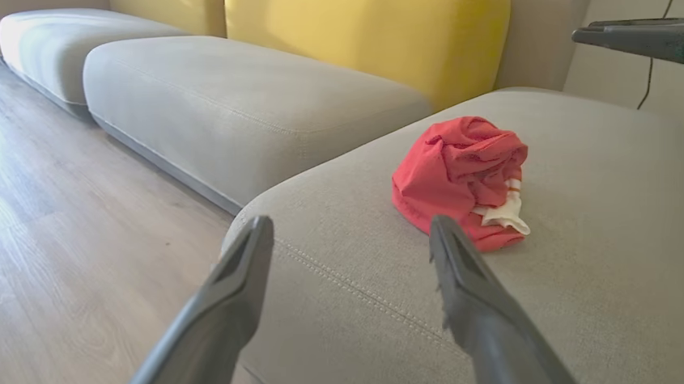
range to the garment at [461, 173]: 412mm.
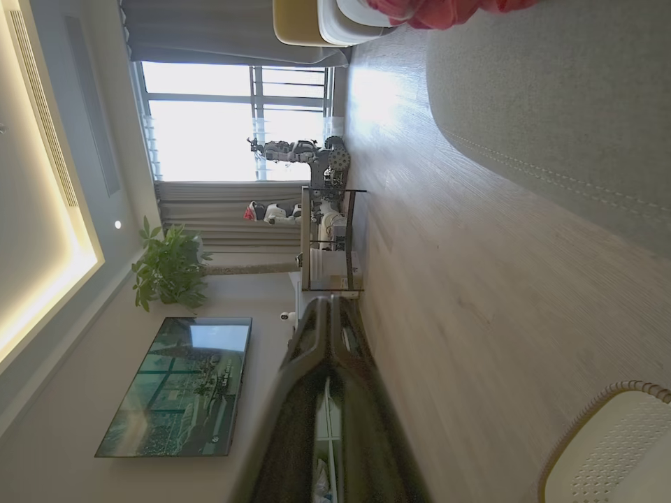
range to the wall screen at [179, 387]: 2325mm.
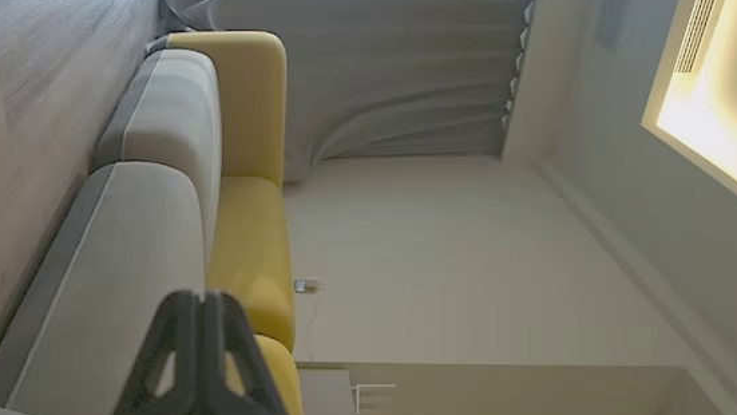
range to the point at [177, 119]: 2072mm.
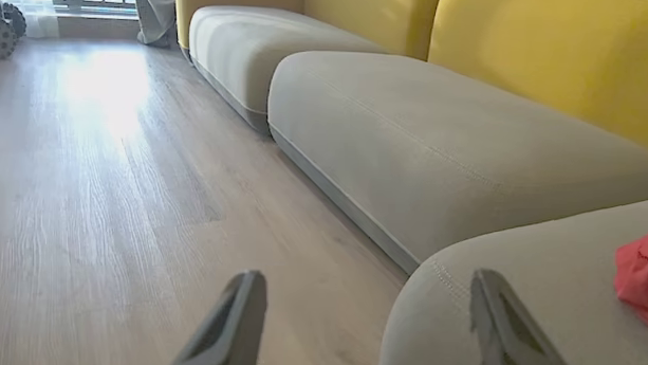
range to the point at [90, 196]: 1474mm.
